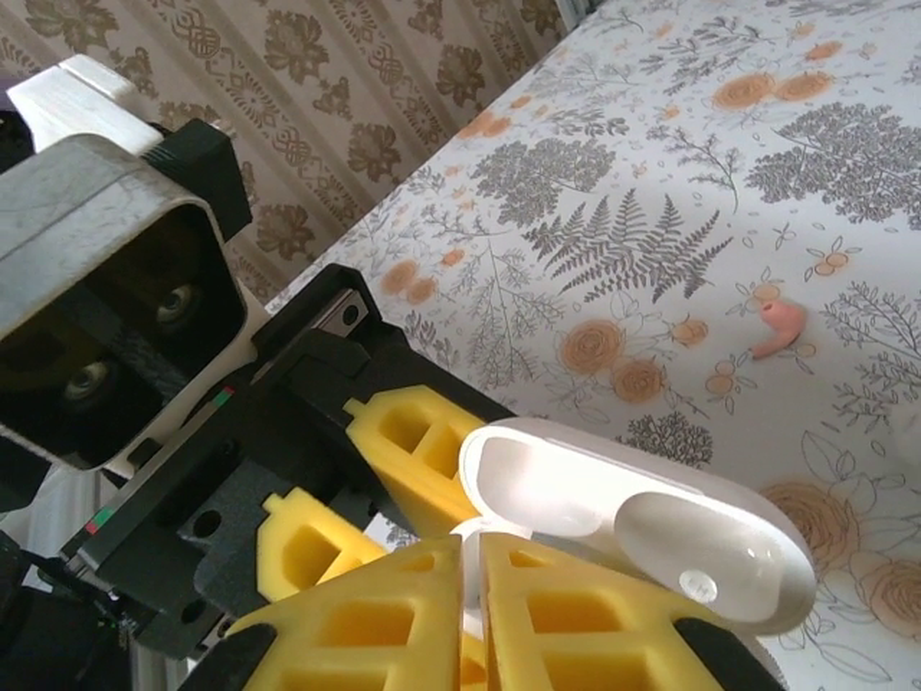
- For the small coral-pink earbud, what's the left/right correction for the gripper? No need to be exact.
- Right: 155 mm
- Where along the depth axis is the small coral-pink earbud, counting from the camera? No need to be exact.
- 269 mm
